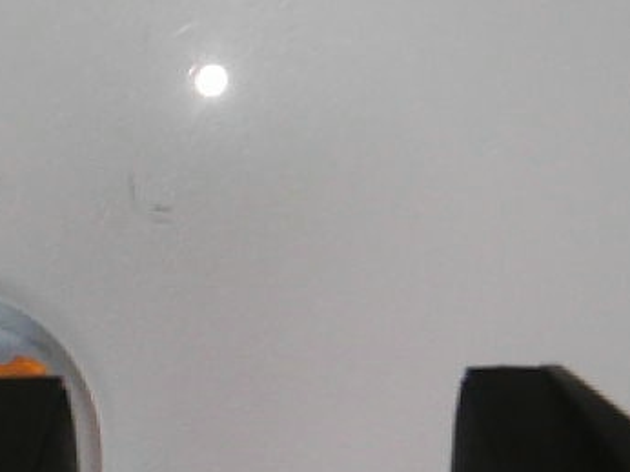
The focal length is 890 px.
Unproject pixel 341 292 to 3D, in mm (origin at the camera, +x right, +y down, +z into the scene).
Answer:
(14, 30, 481)

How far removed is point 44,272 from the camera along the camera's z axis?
46.5 centimetres

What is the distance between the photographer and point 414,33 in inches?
21.03

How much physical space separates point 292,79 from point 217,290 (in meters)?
0.133

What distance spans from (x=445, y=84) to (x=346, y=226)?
0.107m

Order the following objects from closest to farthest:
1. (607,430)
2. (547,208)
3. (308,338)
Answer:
(607,430) → (308,338) → (547,208)

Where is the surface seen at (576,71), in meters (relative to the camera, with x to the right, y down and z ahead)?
(0.153, -0.097, 0.539)

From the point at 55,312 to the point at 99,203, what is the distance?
6.3 centimetres

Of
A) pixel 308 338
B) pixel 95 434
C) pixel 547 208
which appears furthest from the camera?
pixel 547 208

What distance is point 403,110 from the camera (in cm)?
51.9

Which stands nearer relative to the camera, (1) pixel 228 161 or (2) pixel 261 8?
(1) pixel 228 161

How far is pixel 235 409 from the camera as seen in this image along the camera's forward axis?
17.96 inches

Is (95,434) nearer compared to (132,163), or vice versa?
(95,434)

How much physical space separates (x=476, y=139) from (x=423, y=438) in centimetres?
17.0

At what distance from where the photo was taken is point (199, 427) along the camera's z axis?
0.452 metres

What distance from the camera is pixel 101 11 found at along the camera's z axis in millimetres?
515

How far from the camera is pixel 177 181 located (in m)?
0.489

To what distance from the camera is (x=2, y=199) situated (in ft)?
1.556

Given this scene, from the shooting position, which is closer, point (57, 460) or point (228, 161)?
point (57, 460)

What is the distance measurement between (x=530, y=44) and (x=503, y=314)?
6.53 inches

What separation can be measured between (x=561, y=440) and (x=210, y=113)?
42.3 centimetres

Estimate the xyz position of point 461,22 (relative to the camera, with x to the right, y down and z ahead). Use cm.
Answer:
(8.7, -12.7, 54.0)

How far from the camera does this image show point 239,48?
20.42 inches
